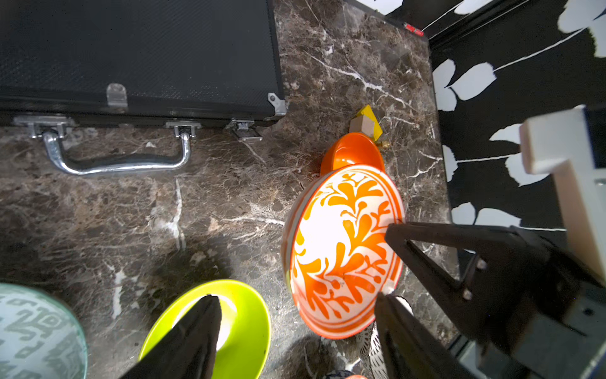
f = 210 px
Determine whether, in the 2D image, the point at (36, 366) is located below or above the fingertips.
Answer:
below
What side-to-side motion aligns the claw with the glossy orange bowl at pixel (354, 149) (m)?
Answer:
right by 0.088 metres
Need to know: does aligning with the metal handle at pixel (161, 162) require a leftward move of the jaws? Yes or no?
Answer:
yes
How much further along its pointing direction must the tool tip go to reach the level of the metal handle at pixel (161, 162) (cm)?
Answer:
approximately 14.2 centimetres
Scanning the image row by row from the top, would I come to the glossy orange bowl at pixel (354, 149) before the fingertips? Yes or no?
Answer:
yes
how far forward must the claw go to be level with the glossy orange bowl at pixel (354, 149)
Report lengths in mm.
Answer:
approximately 251 millimetres
